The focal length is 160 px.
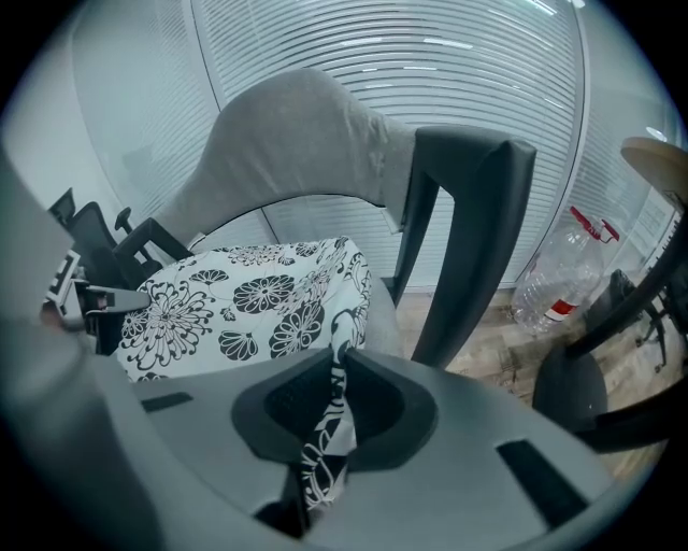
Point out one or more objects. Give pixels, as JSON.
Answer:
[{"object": "cushion", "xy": [242, 301]}]

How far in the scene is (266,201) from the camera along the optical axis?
1.077 feet

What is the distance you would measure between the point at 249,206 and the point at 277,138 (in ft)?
0.520

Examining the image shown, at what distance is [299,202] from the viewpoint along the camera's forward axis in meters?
0.477

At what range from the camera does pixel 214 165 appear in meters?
0.257

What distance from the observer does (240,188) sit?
30.1 centimetres

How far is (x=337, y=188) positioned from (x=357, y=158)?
7.3cm

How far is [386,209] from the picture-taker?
0.695 feet

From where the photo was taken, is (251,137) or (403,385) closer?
(403,385)

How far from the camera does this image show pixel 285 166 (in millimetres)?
280

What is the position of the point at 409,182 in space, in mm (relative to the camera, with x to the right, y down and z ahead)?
(64, -85, 141)

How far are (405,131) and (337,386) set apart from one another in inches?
8.53

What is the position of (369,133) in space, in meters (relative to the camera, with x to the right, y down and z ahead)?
(0.034, -0.174, 0.171)

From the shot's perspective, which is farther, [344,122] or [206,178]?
[206,178]

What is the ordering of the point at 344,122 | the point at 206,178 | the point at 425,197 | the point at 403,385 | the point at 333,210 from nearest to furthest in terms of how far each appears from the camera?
1. the point at 403,385
2. the point at 425,197
3. the point at 344,122
4. the point at 206,178
5. the point at 333,210

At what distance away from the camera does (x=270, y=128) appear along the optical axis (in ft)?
0.779

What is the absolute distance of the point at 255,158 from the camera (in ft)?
0.892

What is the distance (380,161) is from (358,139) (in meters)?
0.056
